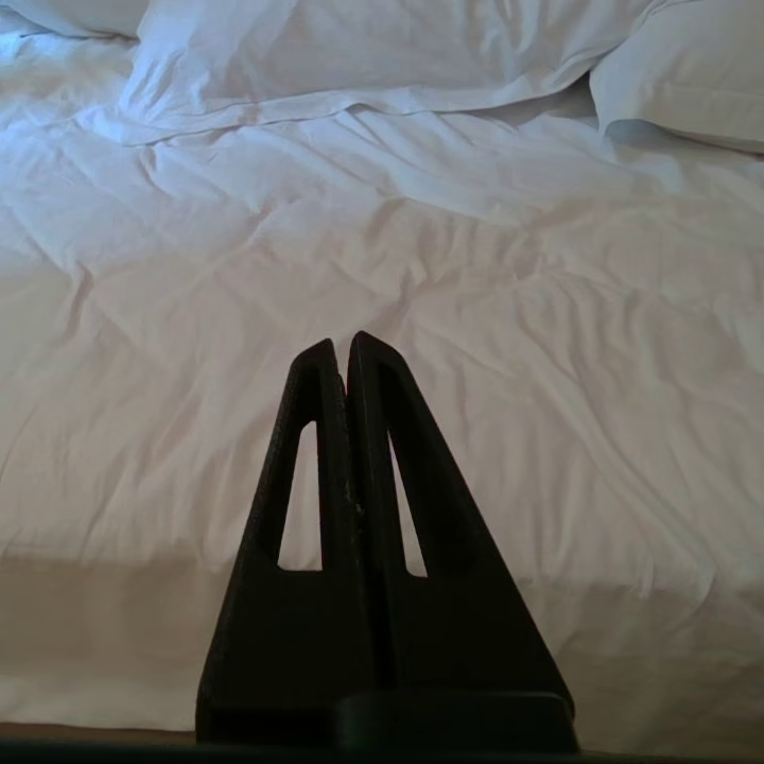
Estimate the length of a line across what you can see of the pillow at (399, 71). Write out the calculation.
Actual span ~ 62.1 cm
Edges: (133, 71), (585, 71)
Apparent span = 585 - 133 = 452 px
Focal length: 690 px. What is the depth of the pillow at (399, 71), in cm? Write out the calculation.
Depth = focal length * actual span / apparent span = 690 * 62.1 / 452 = 94.8 cm
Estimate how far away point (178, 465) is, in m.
0.52
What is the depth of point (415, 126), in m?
0.93
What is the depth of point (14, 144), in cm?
90.9
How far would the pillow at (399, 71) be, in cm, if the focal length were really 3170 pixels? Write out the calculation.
Depth = focal length * actual span / apparent span = 3170 * 62.1 / 452 = 435.5 cm
